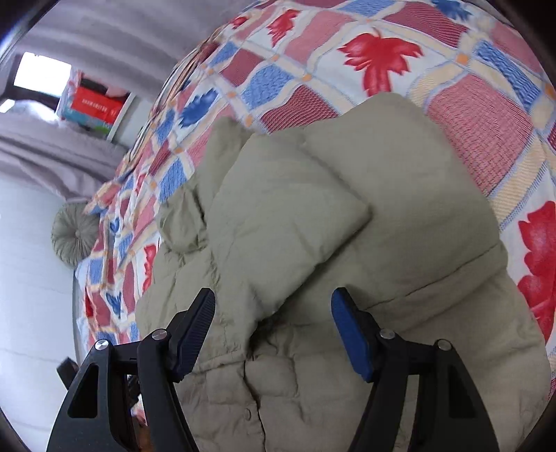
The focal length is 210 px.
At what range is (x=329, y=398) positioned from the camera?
0.438 feet

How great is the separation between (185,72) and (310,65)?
54.3 centimetres

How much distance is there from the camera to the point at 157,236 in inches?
17.98

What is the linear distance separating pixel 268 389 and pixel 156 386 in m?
0.169

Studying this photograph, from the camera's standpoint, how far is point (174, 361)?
0.062 m

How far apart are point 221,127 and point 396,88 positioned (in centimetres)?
21.3

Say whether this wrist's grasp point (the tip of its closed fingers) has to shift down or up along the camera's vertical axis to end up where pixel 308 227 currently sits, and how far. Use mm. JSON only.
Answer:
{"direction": "up", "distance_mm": 43}

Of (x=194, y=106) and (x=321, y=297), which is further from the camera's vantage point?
(x=194, y=106)

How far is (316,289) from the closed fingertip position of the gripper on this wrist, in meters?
0.043

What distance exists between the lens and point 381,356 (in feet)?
0.204

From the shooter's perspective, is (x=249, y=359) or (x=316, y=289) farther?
(x=249, y=359)

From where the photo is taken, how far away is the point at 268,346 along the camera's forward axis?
190 millimetres

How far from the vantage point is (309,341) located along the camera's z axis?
16.5 cm

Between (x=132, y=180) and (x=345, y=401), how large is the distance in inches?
32.18

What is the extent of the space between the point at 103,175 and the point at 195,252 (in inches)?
41.60

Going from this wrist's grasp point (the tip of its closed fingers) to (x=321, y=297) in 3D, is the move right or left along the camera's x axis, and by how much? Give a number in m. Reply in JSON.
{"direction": "right", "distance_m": 0.036}

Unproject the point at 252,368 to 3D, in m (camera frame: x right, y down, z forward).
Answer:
(-0.021, 0.137, 0.192)

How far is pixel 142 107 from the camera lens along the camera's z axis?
30.99 inches

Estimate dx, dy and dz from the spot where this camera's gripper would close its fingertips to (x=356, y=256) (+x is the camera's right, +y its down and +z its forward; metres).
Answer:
(0.057, -0.023, 0.011)

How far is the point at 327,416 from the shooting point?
0.127m

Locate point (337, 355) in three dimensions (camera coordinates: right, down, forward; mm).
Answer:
(50, 92, 143)

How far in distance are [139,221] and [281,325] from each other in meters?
0.519

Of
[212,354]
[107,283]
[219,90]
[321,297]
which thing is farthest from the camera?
[107,283]

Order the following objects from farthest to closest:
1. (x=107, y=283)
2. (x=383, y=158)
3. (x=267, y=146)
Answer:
(x=107, y=283) > (x=267, y=146) > (x=383, y=158)

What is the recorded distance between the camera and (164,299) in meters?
0.308

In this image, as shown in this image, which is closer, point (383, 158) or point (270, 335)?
point (383, 158)

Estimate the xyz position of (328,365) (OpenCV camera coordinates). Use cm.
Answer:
(4.5, 10.3, 14.5)
